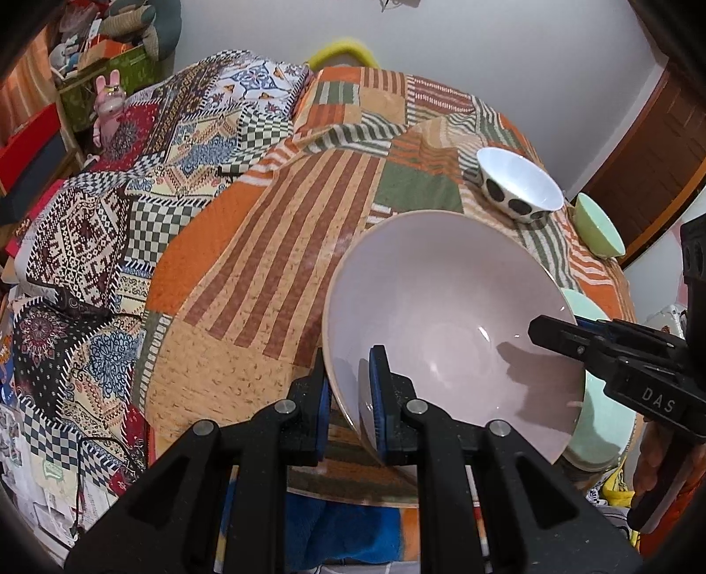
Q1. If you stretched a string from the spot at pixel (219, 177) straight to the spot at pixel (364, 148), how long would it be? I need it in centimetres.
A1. I get 22.1 centimetres.

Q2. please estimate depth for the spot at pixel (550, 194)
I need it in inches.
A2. About 12.1 inches from the camera.

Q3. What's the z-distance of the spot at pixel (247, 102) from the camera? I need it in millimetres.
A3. It's 398 millimetres away.

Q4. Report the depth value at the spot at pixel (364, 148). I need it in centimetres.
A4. That's 33.8 centimetres.

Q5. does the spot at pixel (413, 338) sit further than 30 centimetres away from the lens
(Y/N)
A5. N

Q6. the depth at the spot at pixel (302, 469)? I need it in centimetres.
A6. Roughly 12.9 centimetres from the viewpoint.

